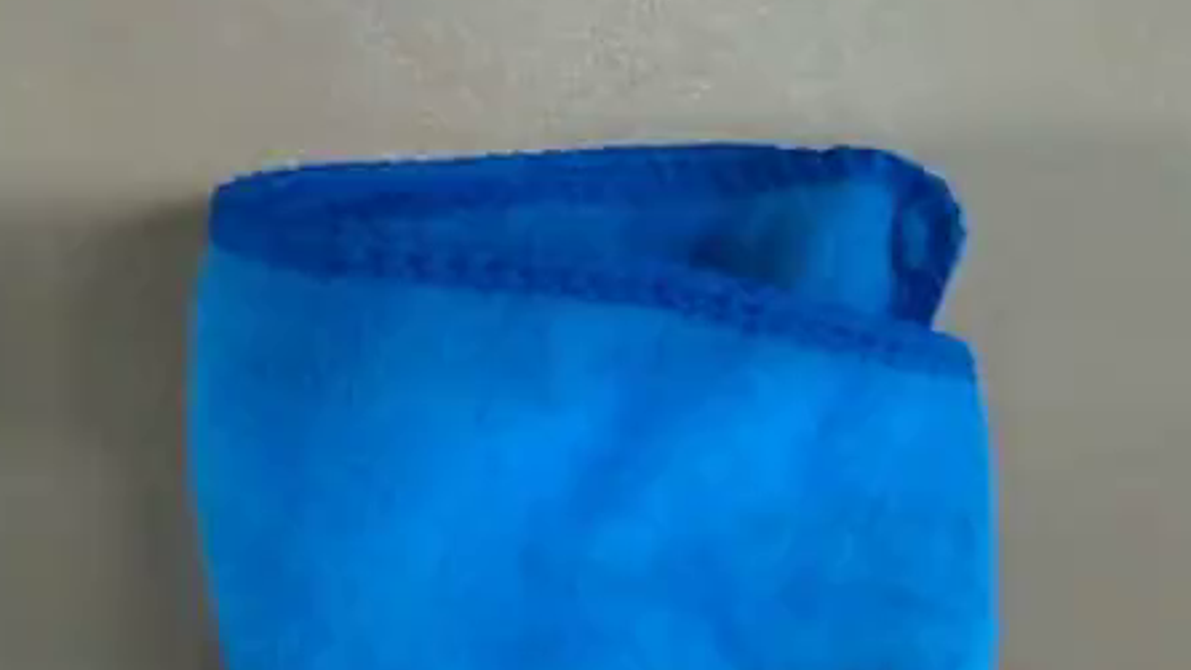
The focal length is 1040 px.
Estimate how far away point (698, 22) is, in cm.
14.5
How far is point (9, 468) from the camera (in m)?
0.141
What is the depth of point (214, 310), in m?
0.117
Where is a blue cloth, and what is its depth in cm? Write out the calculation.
Location: (594, 455)
Endpoints: (222, 636), (991, 607)
Span in pixels = sqrt((991 - 222)**2 + (636 - 607)**2) = 770 px
True span ~ 10.1 cm
Depth = focal length * true span / span in pixels = 1040 * 10.1 / 770 = 13.6 cm
